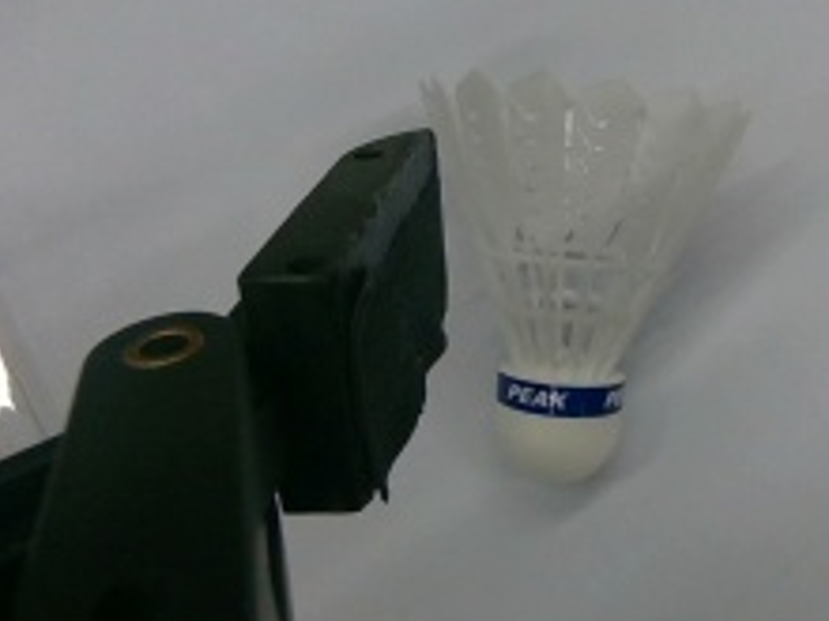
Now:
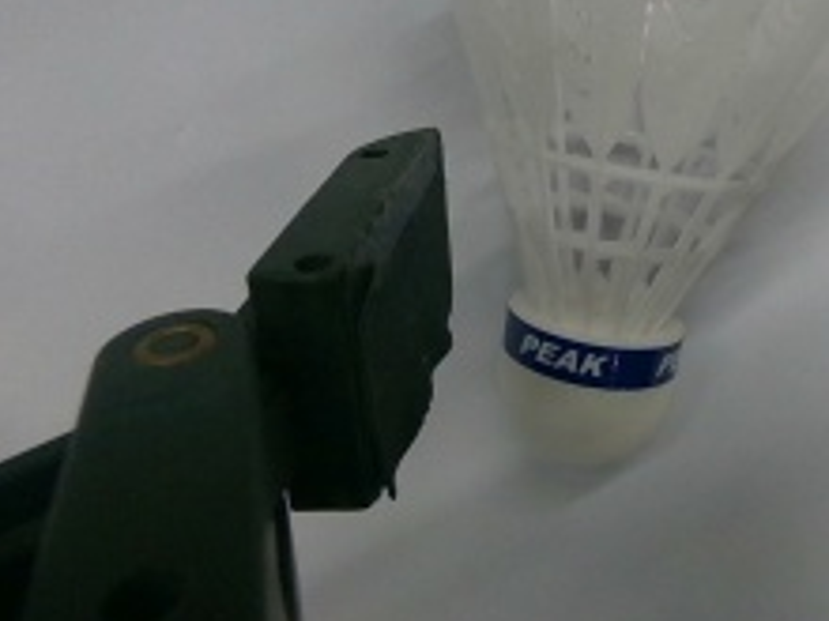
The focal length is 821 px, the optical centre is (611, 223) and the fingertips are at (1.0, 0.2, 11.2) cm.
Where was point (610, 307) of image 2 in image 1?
[568, 359]
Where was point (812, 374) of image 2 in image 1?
[735, 413]
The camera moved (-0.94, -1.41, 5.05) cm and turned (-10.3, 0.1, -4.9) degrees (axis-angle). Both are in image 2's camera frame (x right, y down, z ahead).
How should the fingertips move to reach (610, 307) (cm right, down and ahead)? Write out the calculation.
In image 1: (568, 359)
Lens distortion: small
Corrected for the turn = (568, 359) rotated by (10.3, -0.1, 4.9) degrees = (562, 206)
Parallax in y = 206 - 307 = -101 px
Pixels from centre = 206 - 223 = -17 px
Depth = (focal length · move down - pixels from centre · move ahead) / parallax = (821 · (-1.41) - (-17) · 5.05) / (-101) = (-1157.61 - (-85.85)) / (-101) = -1071.76 / (-101) = 10.6 cm
Right of the camera = (x - centre x) · depth / focal length = (610 - 611) · 10.6 / 821 = 0.0 cm
Down from the camera = (y - centre y) · depth / focal length = (307 - 223) · 10.6 / 821 = 1.1 cm
Offset = (right, down, depth) - fingertips = (0.0, 1.1, 10.6) - (1.0, 0.2, 11.2) = (-1.0, 0.9, -0.6) cm
Between the fingers? yes
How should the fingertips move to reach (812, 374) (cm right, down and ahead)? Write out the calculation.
In image 1: (735, 413)
Lens distortion: small
Corrected for the turn = (735, 413) rotated by (10.3, -0.1, 4.9) degrees = (720, 272)
Parallax in y = 272 - 374 = -102 px
Pixels from centre = 272 - 223 = 49 px
Depth = (focal length · move down - pixels from centre · move ahead) / parallax = (821 · (-1.41) - 49 · 5.05) / (-102) = (-1157.61 - 247.45) / (-102) = -1405.06 / (-102) = 13.8 cm
Right of the camera = (x - centre x) · depth / focal length = (812 - 611) · 13.8 / 821 = 3.4 cm
Down from the camera = (y - centre y) · depth / focal length = (374 - 223) · 13.8 / 821 = 2.5 cm
Offset = (right, down, depth) - fingertips = (3.4, 2.5, 13.8) - (1.0, 0.2, 11.2) = (2.4, 2.3, 2.6) cm
Between the fingers? no
